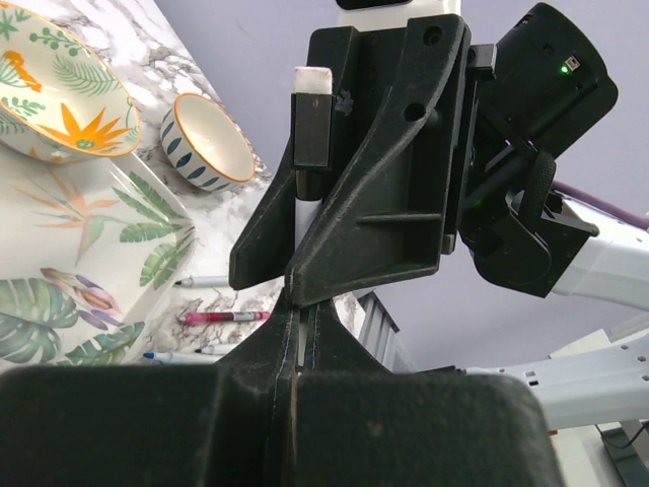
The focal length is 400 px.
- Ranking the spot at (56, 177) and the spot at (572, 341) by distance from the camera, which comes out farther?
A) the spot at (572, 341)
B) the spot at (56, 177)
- A)
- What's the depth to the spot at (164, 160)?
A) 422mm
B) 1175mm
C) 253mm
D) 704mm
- A)
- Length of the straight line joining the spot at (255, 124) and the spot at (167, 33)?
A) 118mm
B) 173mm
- B)
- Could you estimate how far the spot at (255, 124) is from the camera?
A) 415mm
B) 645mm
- B)
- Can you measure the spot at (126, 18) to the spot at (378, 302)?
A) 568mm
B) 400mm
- A)
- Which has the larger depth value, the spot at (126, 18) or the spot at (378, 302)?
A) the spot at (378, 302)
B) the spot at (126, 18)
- A)
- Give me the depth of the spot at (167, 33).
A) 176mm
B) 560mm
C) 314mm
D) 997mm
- B)
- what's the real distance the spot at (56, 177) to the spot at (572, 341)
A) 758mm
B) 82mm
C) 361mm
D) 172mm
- A)
